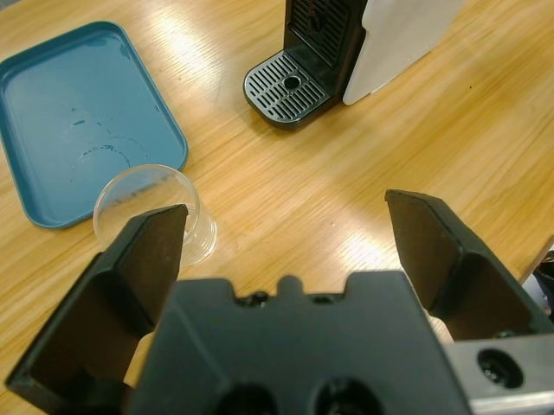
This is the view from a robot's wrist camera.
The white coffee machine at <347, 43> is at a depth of 227 millimetres.
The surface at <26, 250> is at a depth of 247 millimetres.
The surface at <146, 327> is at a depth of 87 millimetres.
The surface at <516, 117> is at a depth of 330 millimetres.
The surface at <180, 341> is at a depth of 47 millimetres.
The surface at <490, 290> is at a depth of 69 millimetres.
